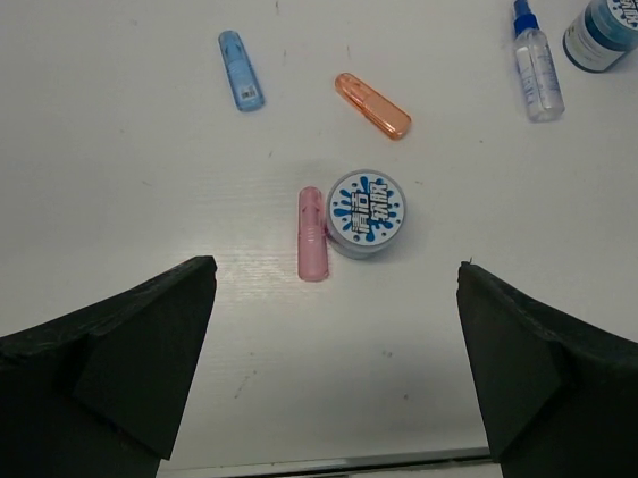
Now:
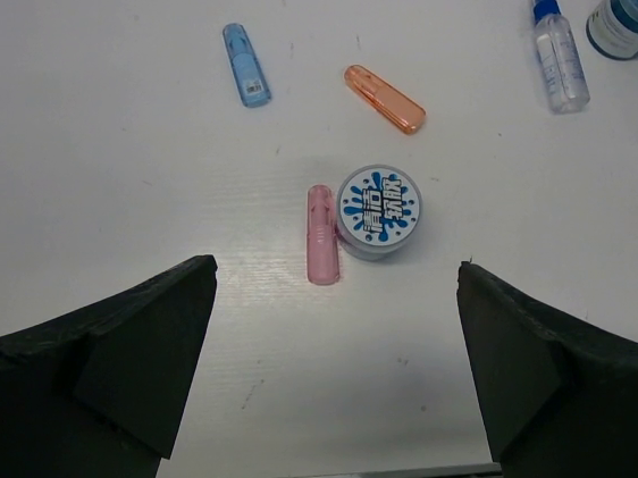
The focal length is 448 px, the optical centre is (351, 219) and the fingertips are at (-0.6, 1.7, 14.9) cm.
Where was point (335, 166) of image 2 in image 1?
[325, 169]
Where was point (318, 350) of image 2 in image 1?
[308, 343]
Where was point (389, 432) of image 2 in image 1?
[375, 420]
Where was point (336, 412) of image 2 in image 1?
[325, 402]
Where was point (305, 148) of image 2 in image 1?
[297, 151]
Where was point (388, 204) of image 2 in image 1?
[375, 207]
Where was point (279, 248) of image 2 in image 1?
[272, 246]
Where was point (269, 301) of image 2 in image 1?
[261, 296]
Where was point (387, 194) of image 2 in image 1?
[374, 197]
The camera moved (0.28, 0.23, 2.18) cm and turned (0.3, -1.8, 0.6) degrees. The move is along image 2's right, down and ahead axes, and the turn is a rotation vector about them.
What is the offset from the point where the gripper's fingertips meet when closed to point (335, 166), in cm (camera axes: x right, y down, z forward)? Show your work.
Match in image 1: (325, 169)
Lens distortion: small
Without the rotation = (325, 169) rotated by (-0.3, 1.8, -0.6) degrees = (339, 172)
Disparity in y = 172 - 166 = 6 px, too small to triangulate
Depth by eye ≈ 39.9 cm
Right of the camera = (x - centre x) × depth / focal length = (335 - 351) × 39.9 / 448 = -1.4 cm
Down from the camera = (y - centre y) × depth / focal length = (166 - 219) × 39.9 / 448 = -4.7 cm
Offset = (right, down, depth) - fingertips = (-1.4, -4.7, 39.9) - (-0.6, 1.7, 14.9) = (-0.8, -6.4, 25.0) cm
Is that point where the fingertips would close? no
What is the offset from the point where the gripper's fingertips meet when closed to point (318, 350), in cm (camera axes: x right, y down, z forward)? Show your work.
Match in image 1: (308, 343)
Lens distortion: small
Without the rotation = (308, 343) rotated by (-0.3, 1.8, -0.6) degrees = (323, 346)
Disparity in x = 323 - 318 = 5 px, too small to triangulate
Depth by eye ≈ 36.6 cm
Right of the camera = (x - centre x) × depth / focal length = (318 - 351) × 36.6 / 448 = -2.7 cm
Down from the camera = (y - centre y) × depth / focal length = (350 - 219) × 36.6 / 448 = 10.7 cm
Offset = (right, down, depth) - fingertips = (-2.7, 10.7, 36.6) - (-0.6, 1.7, 14.9) = (-2.1, 9.0, 21.7) cm
Is that point where the fingertips would close? no
